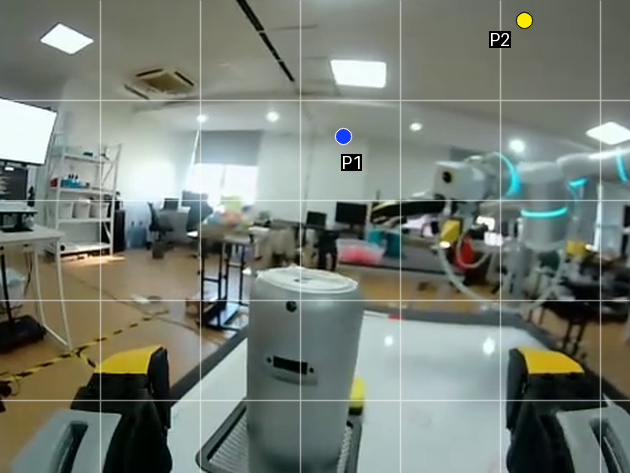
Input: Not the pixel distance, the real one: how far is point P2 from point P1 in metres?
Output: About 3.80 metres.
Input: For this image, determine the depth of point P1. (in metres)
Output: 4.97 metres, roughly.
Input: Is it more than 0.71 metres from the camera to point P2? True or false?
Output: true
